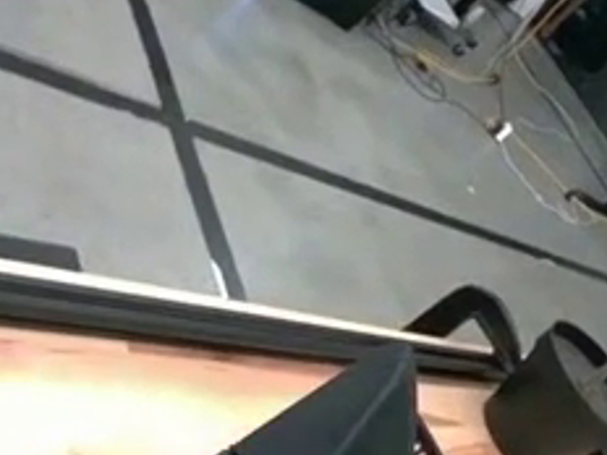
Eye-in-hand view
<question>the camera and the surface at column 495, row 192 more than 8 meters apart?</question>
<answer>no</answer>
